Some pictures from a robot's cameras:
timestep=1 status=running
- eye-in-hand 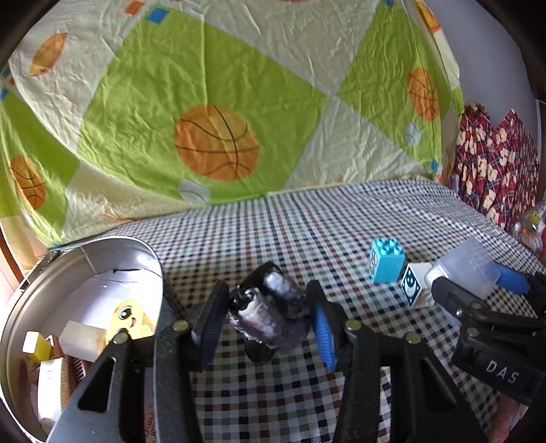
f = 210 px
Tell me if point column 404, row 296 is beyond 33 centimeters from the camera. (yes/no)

no

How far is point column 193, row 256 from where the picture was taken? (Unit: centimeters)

28.9

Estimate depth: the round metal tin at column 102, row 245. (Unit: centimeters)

22.1

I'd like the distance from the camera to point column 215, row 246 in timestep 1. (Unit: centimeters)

30.6

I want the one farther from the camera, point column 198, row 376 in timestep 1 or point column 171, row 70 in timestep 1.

point column 171, row 70 in timestep 1

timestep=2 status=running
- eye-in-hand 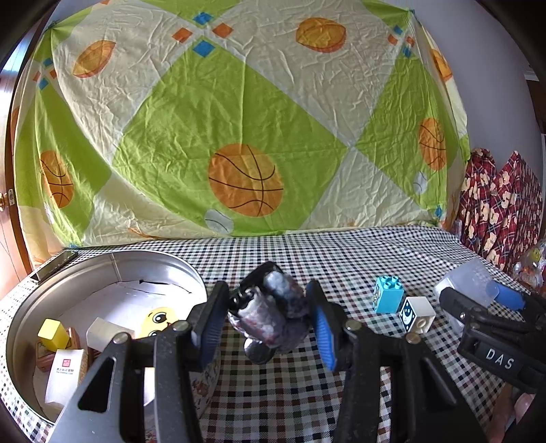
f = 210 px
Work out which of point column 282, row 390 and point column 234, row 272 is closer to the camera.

point column 282, row 390

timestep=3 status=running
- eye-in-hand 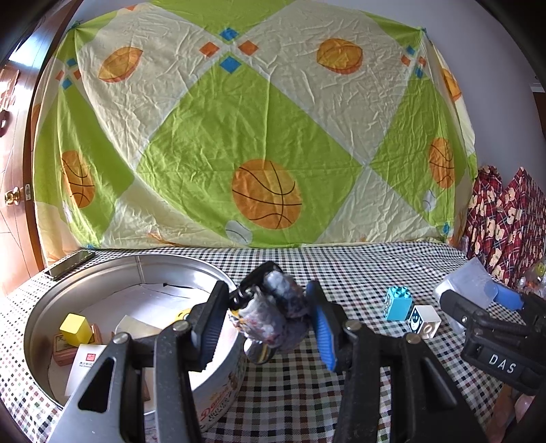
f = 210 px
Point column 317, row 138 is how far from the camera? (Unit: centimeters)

42.1

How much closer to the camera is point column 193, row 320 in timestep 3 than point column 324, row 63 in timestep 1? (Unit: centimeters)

22.7

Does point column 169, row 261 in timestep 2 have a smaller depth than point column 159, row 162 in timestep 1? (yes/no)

yes

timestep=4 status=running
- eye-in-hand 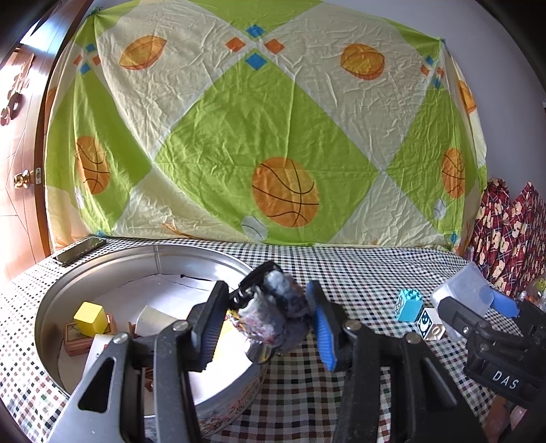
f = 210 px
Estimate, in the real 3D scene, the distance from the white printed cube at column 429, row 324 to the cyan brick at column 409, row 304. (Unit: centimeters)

4.6

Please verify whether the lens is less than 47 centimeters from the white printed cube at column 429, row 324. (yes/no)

yes

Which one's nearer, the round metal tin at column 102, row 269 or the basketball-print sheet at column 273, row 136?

round metal tin

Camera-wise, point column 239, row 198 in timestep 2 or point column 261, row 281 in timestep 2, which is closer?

point column 261, row 281 in timestep 2

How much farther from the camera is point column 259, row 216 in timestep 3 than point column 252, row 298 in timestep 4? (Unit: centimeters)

38.6

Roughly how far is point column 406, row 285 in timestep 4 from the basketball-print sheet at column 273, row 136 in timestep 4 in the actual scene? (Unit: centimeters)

41.7

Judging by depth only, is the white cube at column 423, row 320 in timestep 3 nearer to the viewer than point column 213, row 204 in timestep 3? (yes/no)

yes

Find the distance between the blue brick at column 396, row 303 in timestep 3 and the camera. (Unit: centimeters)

23.3

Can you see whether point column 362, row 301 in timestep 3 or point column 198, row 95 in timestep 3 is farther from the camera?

point column 198, row 95 in timestep 3

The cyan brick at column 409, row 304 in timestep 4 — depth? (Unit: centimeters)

23.5

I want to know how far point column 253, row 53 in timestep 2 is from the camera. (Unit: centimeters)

31.7

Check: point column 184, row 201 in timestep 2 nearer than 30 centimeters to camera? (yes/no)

no

